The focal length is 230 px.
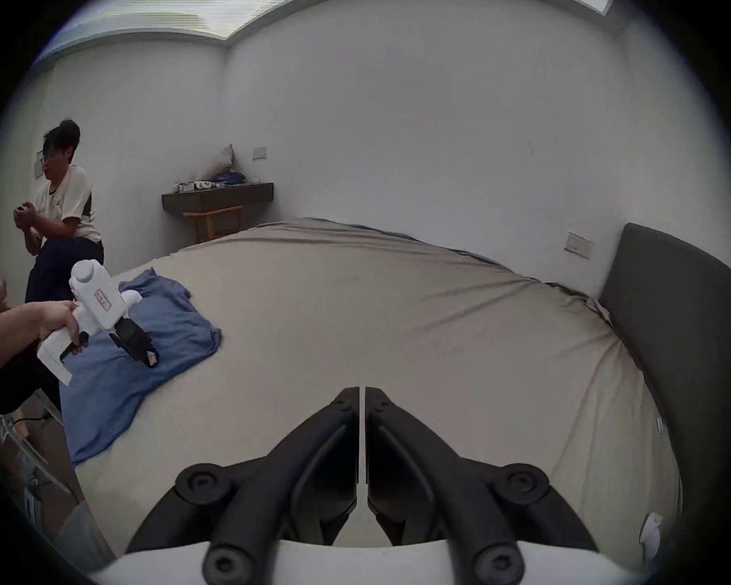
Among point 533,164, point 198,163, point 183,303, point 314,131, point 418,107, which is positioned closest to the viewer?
point 183,303

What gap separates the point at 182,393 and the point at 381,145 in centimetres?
134.7

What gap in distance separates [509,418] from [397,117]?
135.7 centimetres

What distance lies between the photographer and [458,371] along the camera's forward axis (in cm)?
39.6

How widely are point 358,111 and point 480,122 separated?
683mm

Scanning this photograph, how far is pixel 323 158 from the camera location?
4.160 feet

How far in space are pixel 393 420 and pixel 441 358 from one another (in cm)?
38.6

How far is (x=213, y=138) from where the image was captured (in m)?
1.48

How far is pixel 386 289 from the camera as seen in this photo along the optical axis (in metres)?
0.66

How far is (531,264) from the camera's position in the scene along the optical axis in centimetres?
98.5

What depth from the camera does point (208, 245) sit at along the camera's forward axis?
87.0 cm

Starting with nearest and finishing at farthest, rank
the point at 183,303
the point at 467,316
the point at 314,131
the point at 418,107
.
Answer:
1. the point at 183,303
2. the point at 467,316
3. the point at 418,107
4. the point at 314,131

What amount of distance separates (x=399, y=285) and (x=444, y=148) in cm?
82.3

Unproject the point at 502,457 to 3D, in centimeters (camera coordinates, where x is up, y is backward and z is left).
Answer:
(-24.2, -23.4, -20.5)

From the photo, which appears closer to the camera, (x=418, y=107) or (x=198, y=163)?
(x=418, y=107)

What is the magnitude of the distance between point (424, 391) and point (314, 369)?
193 mm

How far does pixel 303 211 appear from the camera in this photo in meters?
1.49

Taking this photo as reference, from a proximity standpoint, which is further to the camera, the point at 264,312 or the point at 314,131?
the point at 314,131

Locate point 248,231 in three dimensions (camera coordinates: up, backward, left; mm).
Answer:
(334, -1085, 630)

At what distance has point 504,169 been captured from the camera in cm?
87.5

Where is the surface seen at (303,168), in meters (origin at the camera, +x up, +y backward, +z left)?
(0.851, -1.358, 0.419)

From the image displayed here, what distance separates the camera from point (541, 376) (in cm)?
38.4

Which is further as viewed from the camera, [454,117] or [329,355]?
[454,117]
